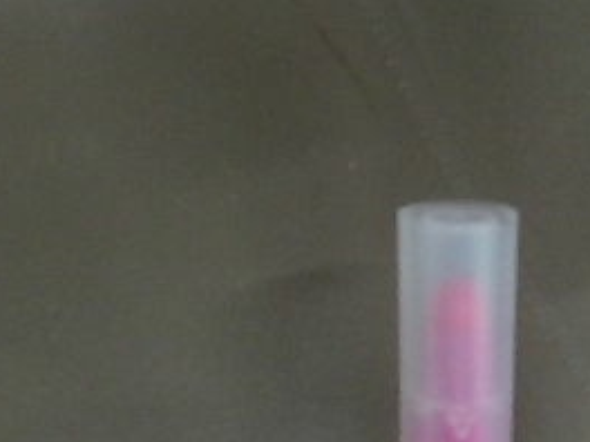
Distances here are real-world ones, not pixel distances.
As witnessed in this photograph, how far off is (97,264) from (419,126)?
5.7cm

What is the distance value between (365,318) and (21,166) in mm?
61

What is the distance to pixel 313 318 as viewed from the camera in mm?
169

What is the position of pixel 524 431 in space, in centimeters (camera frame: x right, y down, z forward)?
(3.8, 3.5, 16.7)

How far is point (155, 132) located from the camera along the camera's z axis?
0.17 metres

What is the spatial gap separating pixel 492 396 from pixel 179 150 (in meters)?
0.06

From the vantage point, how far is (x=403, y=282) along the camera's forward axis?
0.14 m

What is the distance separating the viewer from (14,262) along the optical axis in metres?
0.17

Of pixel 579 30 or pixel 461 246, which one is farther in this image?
pixel 579 30

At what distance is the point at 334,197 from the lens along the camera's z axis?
165mm

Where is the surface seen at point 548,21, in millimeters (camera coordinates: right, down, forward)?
(39, -31, 157)

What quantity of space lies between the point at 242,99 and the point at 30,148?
3.5 cm

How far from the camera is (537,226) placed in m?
0.16

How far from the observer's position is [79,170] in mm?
170

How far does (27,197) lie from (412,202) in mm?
62

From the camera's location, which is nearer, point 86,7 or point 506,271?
point 506,271

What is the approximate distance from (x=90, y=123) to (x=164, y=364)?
4.1 centimetres

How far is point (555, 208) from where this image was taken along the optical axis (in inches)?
6.35

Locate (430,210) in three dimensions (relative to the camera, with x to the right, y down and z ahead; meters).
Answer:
(0.018, -0.001, 0.140)

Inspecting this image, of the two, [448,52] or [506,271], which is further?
[448,52]

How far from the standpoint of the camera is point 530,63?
0.16m
